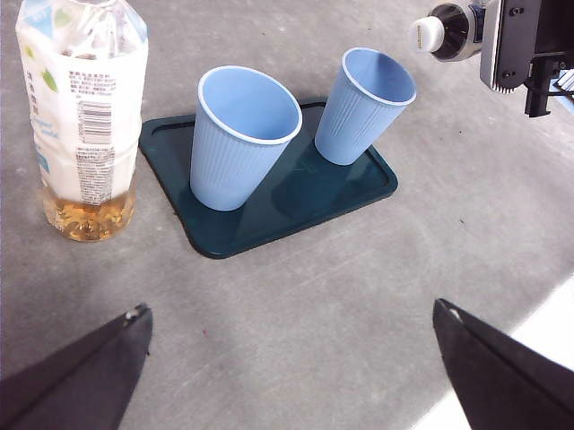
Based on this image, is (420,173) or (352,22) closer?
(420,173)

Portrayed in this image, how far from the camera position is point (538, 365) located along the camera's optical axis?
0.082 meters

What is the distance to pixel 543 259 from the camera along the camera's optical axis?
528mm

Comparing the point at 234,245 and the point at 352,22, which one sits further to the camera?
the point at 352,22

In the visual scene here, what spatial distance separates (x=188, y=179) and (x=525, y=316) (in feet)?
1.291

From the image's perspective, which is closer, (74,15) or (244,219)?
(74,15)

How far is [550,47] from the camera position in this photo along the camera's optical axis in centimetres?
32.2

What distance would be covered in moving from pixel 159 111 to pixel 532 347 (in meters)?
0.466

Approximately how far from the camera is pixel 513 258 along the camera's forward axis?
0.505 meters

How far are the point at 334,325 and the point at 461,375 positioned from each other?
0.870ft

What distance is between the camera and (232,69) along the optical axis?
329mm

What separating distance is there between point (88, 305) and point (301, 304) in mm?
170

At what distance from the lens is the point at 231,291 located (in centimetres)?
34.4

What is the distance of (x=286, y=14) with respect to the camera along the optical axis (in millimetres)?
629

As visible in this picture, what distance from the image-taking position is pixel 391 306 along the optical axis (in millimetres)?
397

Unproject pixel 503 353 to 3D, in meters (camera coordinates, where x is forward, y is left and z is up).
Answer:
(0.088, -0.045, -0.030)

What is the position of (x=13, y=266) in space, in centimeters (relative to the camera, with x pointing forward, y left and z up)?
(29.3, 20.1, -3.7)
